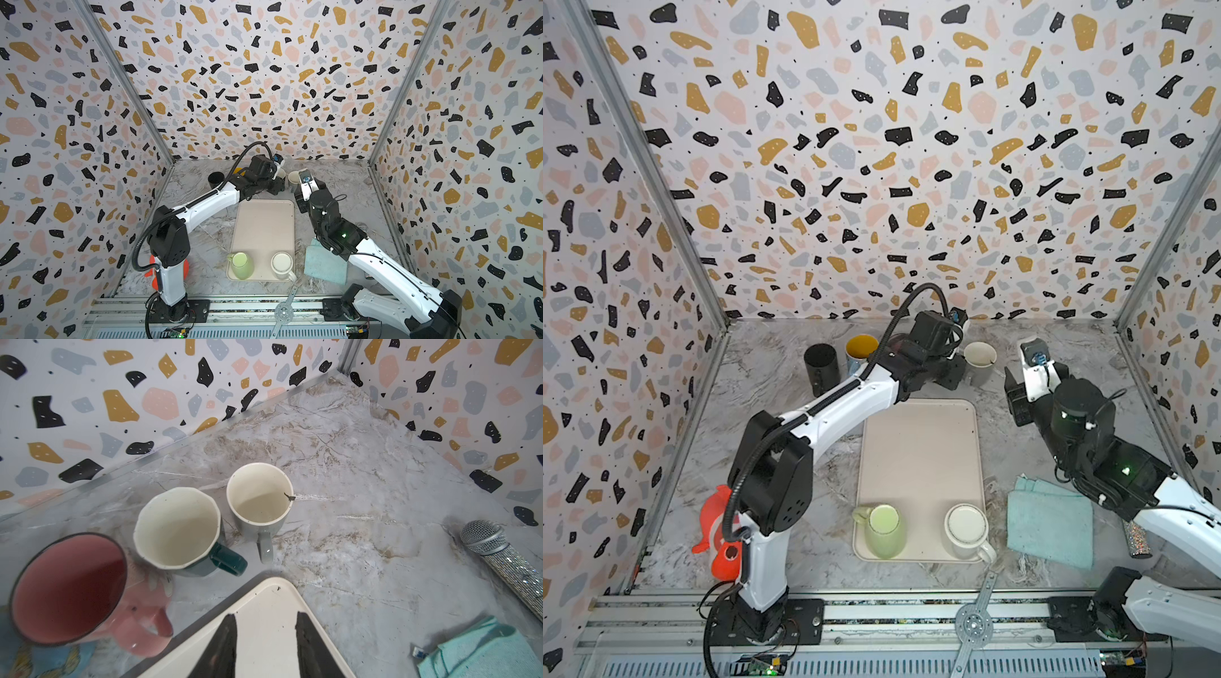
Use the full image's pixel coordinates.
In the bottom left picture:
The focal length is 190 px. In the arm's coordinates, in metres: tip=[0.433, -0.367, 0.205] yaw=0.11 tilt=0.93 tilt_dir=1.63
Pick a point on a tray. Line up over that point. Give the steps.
Tray: pixel (273, 580)
Spot straight below the gripper: (256, 622)
Offset right in the image ≈ 0.024 m
Offset up in the image ≈ 0.051 m
Image right, in the arm's axes = (cos(yaw), sin(yaw)) = (cos(0.11), sin(0.11)) = (0.994, 0.110)
Image up, in the arm's axes = (-sin(yaw), cos(yaw)) = (-0.110, 0.994)
Move = offset right × image right + offset up × image up = 0.024 × (0.994, 0.110) + 0.051 × (-0.110, 0.994) = (0.018, 0.053) m
Target = tip + move = (0.433, -0.367) + (0.018, 0.053) = (0.451, -0.314) m
Distance to move = √(0.018² + 0.053²) = 0.056 m
Lined up before the move (within 0.02 m)? 0.056 ≥ 0.02, so no
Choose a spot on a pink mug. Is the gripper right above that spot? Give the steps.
Pink mug: pixel (68, 588)
Spot straight below the gripper: (256, 622)
Offset right in the image ≈ -0.191 m
Offset up in the image ≈ 0.031 m
Image right, in the arm's axes = (cos(yaw), sin(yaw)) = (cos(0.11), sin(0.11)) = (0.994, 0.110)
Image up, in the arm's axes = (-sin(yaw), cos(yaw)) = (-0.110, 0.994)
Move = offset right × image right + offset up × image up = -0.191 × (0.994, 0.110) + 0.031 × (-0.110, 0.994) = (-0.193, 0.010) m
Target = tip + move = (0.433, -0.367) + (-0.193, 0.010) = (0.240, -0.357) m
Distance to move = √((-0.193)² + 0.010²) = 0.193 m
Lined up (within 0.02 m)? 0.193 ≥ 0.02, so no
